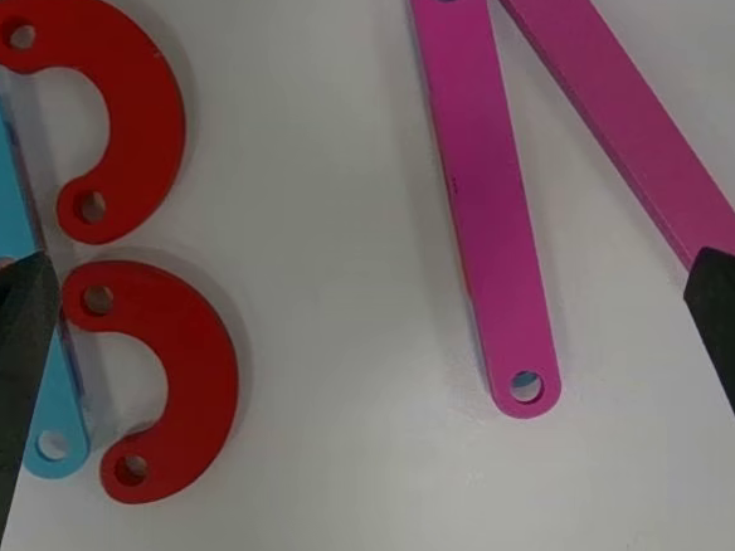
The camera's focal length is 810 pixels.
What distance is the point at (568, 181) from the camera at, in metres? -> That's 0.240 metres.
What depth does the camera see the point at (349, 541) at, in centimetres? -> Roughly 24.4 centimetres.
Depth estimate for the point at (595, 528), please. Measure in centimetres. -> 24.8 centimetres, roughly.
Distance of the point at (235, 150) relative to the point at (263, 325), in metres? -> 0.051 metres
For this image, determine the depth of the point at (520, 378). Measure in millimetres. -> Looks like 241 millimetres.
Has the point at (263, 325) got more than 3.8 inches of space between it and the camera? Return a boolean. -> true
